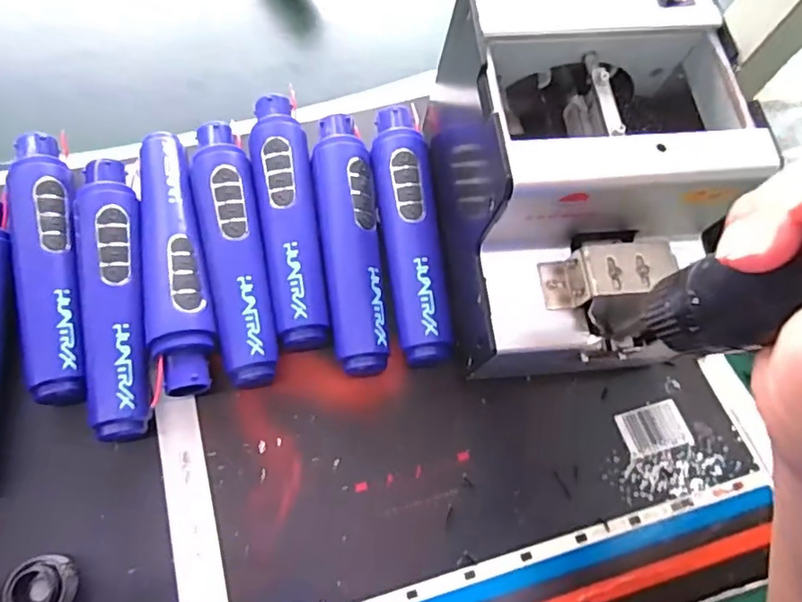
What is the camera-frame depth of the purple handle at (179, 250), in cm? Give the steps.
Edges: (169, 133), (181, 395)
Real size parallel to the image plane ≈ 16.5 cm
Size in the image = √((181 − 169)² + (395 − 133)²) = 262 px
Focal length ≈ 580 px
Distance = focal length × real size / size in the image = 580 × 16.5 / 262 = 36.5 cm
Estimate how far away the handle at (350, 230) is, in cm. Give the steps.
Edges: (335, 114), (366, 376)
Real size parallel to the image plane ≈ 17.0 cm
Size in the image = √((366 − 335)² + (376 − 114)²) = 264 px
Distance = focal length × real size / size in the image = 580 × 17.0 / 264 = 37.3 cm
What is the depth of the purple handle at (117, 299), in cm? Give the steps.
Edges: (103, 158), (123, 440)
Real size parallel to the image plane ≈ 17.2 cm
Size in the image = √((123 − 103)² + (440 − 158)²) = 283 px
Distance = focal length × real size / size in the image = 580 × 17.2 / 283 = 35.3 cm
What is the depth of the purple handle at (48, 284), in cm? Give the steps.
Edges: (36, 133), (50, 404)
Real size parallel to the image plane ≈ 16.8 cm
Size in the image = √((50 − 36)² + (404 − 133)²) = 271 px
Distance = focal length × real size / size in the image = 580 × 16.8 / 271 = 36.0 cm
